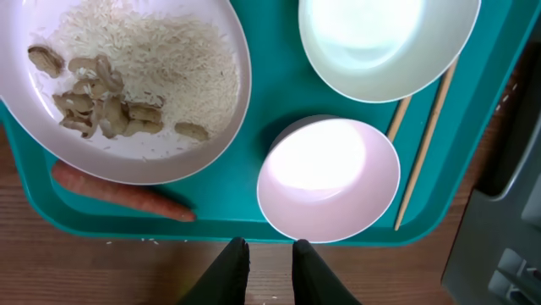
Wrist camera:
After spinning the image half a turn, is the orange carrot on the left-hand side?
No
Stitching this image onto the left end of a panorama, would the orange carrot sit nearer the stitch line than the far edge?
No
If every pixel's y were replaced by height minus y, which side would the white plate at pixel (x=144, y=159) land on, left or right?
Left
